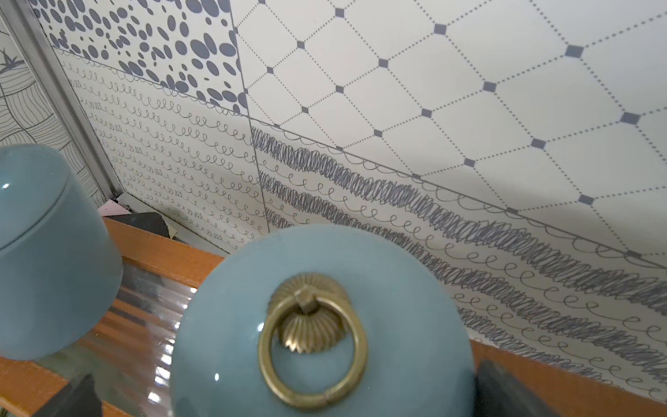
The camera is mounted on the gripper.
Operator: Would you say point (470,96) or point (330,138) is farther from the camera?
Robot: point (330,138)
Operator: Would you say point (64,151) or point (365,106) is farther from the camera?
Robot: point (64,151)
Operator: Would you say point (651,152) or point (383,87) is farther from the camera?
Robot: point (383,87)
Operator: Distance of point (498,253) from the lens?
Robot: 32.2 cm
